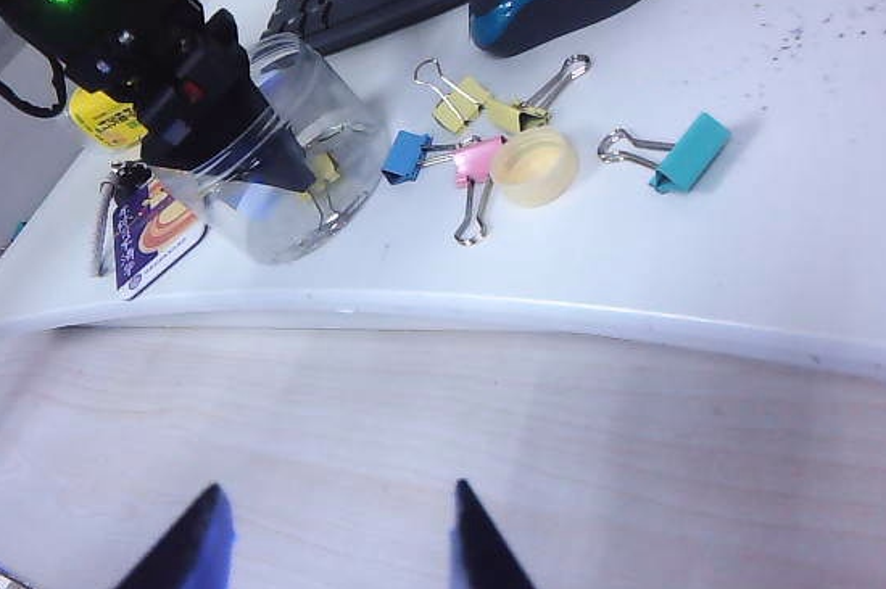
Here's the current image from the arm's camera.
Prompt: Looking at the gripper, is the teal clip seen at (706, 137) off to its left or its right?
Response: Right, as far as I can tell.

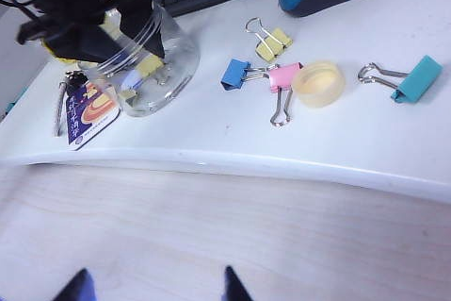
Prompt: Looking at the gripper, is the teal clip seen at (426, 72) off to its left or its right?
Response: Right, as far as I can tell.

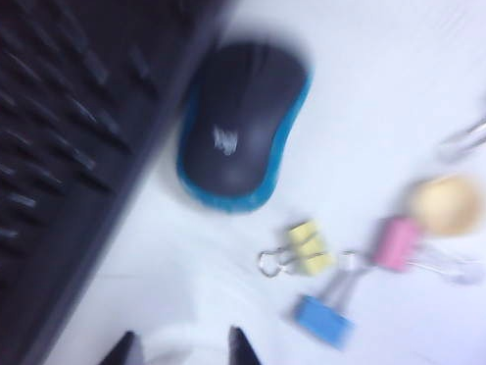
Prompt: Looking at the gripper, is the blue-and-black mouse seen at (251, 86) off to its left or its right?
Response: Right, as far as I can tell.

